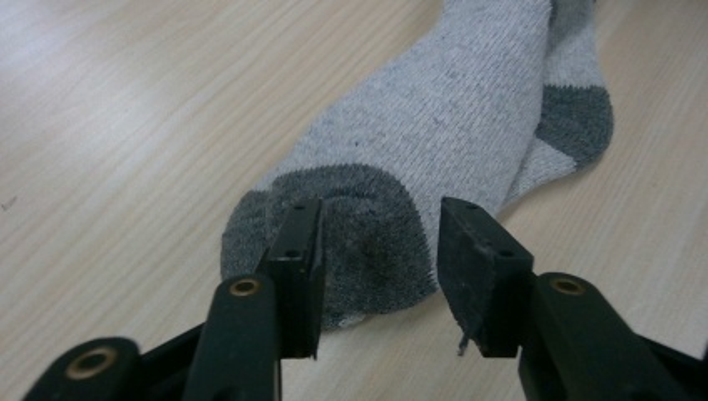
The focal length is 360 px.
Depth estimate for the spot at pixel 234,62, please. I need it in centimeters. around 23.0 centimeters
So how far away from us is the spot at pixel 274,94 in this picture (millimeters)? around 216 millimeters
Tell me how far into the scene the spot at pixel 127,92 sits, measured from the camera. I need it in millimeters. around 224 millimeters
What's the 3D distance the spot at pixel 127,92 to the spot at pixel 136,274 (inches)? around 4.7 inches
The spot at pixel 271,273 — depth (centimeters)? around 7.2 centimeters
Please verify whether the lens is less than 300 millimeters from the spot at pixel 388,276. yes
